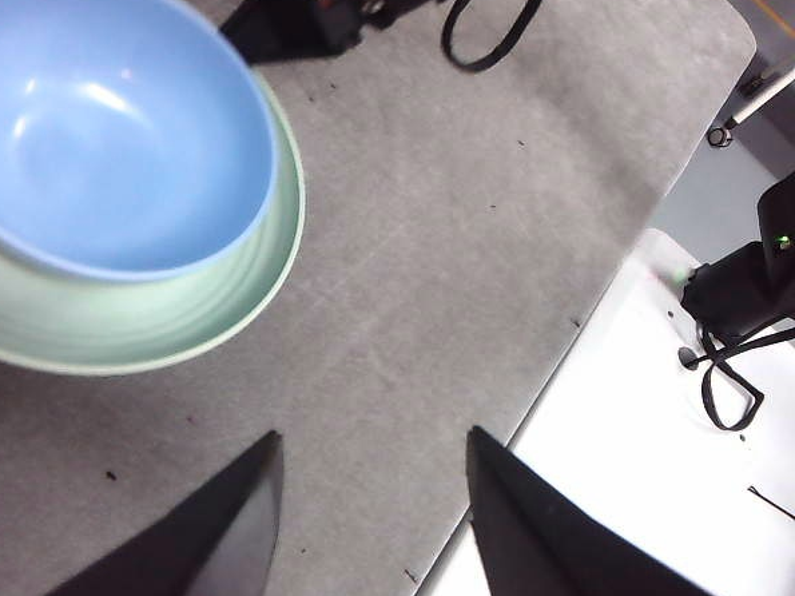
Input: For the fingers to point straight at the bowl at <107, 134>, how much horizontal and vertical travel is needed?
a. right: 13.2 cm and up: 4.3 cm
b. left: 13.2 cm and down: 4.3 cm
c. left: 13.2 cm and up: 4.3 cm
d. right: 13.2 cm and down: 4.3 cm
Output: c. left: 13.2 cm and up: 4.3 cm
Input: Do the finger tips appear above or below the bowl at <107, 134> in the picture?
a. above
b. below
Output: b. below
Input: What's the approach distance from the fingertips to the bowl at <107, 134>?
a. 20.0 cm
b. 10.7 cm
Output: a. 20.0 cm
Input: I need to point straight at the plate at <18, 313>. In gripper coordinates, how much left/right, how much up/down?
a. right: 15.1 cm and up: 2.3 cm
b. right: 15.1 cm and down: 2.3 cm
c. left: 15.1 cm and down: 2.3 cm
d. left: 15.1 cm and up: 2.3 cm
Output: c. left: 15.1 cm and down: 2.3 cm
